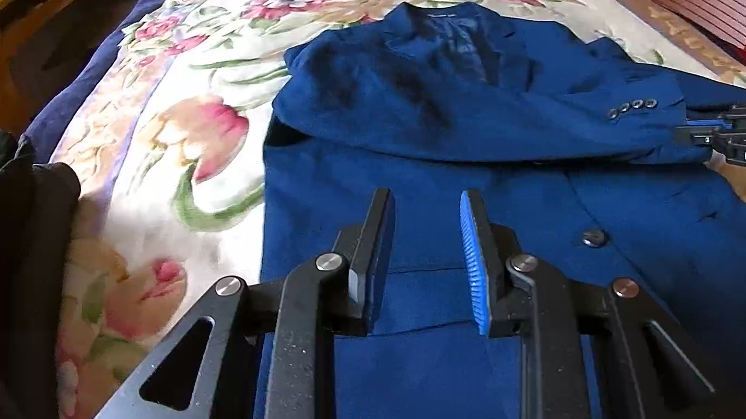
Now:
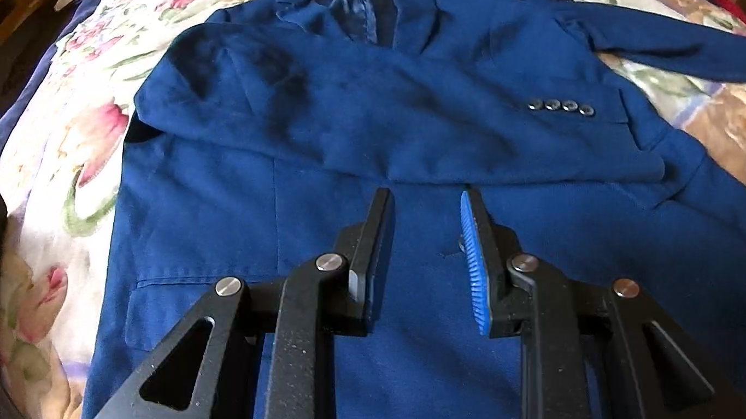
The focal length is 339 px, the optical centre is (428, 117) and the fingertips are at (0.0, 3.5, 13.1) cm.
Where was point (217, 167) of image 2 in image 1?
[380, 173]
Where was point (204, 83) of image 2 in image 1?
[349, 96]
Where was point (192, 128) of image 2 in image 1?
[350, 136]
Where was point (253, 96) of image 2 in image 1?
[403, 112]
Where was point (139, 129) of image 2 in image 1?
[281, 133]
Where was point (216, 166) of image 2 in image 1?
[379, 173]
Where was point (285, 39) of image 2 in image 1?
[411, 68]
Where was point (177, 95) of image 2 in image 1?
[325, 105]
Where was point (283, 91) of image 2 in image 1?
[427, 111]
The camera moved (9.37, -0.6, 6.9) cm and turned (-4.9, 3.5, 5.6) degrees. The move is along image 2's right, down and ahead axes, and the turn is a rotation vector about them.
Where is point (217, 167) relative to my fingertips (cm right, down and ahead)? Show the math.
In image 1: (380, 173)
Lens distortion: too large to triangulate
Estimated depth ~ 19.9 cm
Right of the camera ~ -14.5 cm
Down from the camera ~ 3.4 cm
Offset = (right, down, depth) - fingertips = (-14.5, 3.4, 19.9) - (0.0, 3.5, 13.1) = (-14.5, -0.1, 6.8) cm
Would closing now pinch that exact spot? no
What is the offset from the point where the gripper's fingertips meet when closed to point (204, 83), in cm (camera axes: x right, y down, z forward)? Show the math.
In image 1: (349, 96)
Lens distortion: too large to triangulate
Estimated depth ~ 23.7 cm
Right of the camera ~ -18.7 cm
Down from the camera ~ -2.9 cm
Offset = (right, down, depth) - fingertips = (-18.7, -2.9, 23.7) - (0.0, 3.5, 13.1) = (-18.7, -6.4, 10.6) cm
Would closing now pinch that exact spot? no
